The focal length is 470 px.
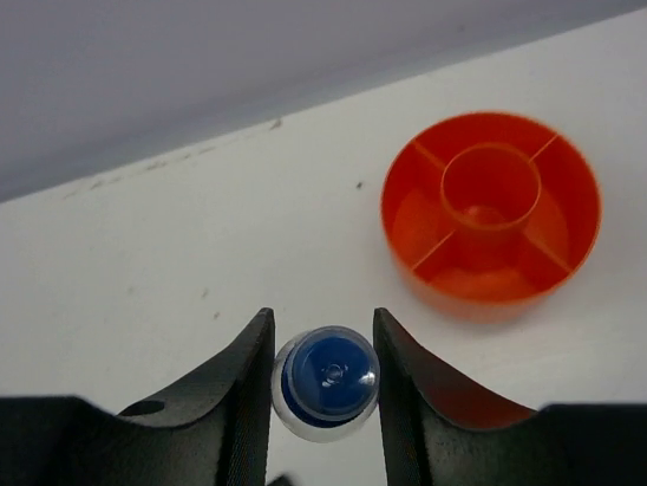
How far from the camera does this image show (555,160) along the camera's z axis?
330mm

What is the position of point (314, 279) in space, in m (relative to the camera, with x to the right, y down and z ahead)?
(-0.008, 0.035, 0.440)

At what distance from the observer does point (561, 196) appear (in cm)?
33.5

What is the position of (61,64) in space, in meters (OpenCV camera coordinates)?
(-0.250, -0.170, 0.448)

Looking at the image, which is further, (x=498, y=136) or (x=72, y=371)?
(x=72, y=371)

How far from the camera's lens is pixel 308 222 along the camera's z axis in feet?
1.520

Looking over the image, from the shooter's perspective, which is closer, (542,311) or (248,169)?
(542,311)

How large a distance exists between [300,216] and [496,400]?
39.6 cm

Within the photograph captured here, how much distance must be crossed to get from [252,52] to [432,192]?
9.45 inches

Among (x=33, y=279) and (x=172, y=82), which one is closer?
(x=172, y=82)

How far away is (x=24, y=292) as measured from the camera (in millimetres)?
536

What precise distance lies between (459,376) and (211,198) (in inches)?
17.59

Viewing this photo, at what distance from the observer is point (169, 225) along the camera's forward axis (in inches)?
20.10

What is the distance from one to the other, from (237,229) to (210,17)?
7.89 inches

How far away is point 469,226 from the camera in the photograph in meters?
0.295

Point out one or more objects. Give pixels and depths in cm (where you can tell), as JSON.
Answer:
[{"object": "round orange plastic tub", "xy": [475, 305], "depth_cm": 30.4}, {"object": "small clear glue bottle", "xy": [325, 381]}]

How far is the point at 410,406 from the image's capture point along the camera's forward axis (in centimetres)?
8.4

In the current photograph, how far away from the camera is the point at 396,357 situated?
10.4cm
